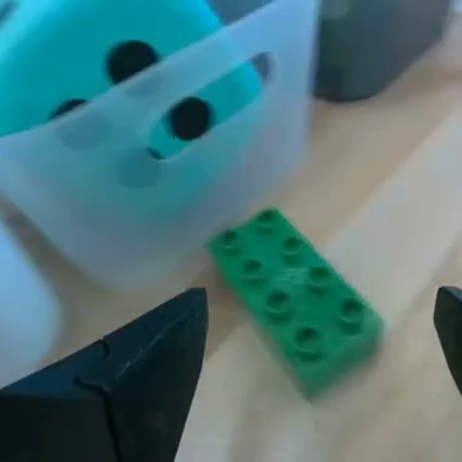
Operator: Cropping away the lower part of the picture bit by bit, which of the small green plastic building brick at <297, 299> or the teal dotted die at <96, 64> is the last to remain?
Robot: The teal dotted die
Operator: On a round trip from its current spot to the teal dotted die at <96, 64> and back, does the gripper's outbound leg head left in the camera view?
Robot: Yes
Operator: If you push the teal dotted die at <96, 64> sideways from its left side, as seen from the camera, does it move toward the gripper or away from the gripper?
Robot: Toward the gripper
